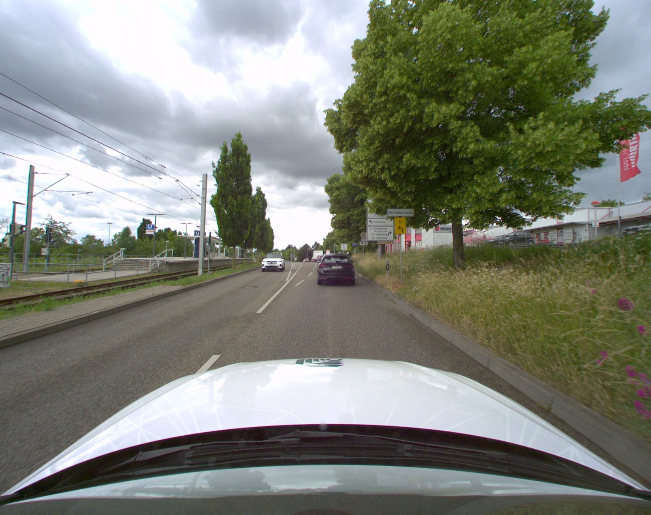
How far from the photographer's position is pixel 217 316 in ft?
22.7

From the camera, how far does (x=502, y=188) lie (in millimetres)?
8409

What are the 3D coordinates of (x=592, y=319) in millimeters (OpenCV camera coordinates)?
(2988, 678, 3367)

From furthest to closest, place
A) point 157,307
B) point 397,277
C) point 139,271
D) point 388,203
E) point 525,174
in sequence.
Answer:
point 139,271 → point 388,203 → point 397,277 → point 157,307 → point 525,174

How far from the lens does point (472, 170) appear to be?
8.84m

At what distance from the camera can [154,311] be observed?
7.47 meters

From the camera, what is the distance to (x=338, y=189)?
26700 millimetres

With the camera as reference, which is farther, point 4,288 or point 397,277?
point 4,288

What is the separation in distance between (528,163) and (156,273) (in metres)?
24.4

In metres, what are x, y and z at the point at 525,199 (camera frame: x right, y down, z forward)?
(5.18, -1.48, 7.62)

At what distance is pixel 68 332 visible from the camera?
5.55 metres

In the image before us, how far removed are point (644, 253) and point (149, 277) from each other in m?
22.5

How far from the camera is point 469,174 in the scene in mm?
9272

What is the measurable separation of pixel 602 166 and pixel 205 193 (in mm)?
22020

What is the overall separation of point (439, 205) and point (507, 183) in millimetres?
2548

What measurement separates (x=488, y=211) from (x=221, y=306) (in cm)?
807

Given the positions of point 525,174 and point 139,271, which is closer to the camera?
point 525,174

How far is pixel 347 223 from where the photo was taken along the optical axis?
25.5m

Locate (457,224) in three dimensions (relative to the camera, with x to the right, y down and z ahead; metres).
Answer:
(5.11, -1.28, 11.34)

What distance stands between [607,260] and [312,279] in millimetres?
12099

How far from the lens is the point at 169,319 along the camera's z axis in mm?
6600

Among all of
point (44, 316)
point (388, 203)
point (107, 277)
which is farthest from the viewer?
point (107, 277)

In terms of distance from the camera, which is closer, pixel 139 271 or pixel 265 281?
pixel 265 281
